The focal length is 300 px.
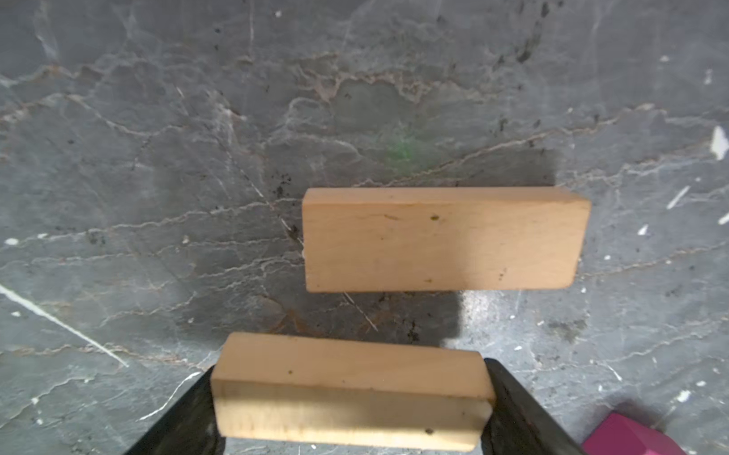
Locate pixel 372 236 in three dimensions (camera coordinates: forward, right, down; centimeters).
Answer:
(7.9, 0.2, 0.2)

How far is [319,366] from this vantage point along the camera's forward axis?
0.271 ft

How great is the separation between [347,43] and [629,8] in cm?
7.4

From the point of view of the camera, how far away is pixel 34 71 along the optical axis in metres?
0.073

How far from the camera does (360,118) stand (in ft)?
0.270

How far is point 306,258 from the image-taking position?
0.263 ft

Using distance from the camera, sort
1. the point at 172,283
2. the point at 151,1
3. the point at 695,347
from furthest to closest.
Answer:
1. the point at 695,347
2. the point at 172,283
3. the point at 151,1

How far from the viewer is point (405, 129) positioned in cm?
8.4

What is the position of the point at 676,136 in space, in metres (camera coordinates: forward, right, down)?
(0.090, 0.092, -0.025)

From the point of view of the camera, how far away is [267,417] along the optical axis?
0.083 meters

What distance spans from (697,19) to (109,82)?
6.14 inches

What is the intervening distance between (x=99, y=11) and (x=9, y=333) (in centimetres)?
10.3

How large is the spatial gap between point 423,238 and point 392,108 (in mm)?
34

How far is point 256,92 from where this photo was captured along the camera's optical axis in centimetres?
7.8

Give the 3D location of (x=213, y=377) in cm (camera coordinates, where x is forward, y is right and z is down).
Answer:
(8.0, -4.0, 3.7)

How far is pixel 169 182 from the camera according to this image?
8.5 centimetres

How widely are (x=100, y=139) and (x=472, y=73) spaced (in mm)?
104

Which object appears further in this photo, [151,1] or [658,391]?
[658,391]

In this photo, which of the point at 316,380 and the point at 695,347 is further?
the point at 695,347

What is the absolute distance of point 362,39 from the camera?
7.6cm

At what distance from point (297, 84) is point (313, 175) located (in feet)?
0.077

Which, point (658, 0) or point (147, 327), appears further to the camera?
point (147, 327)

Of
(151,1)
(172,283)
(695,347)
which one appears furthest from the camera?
(695,347)
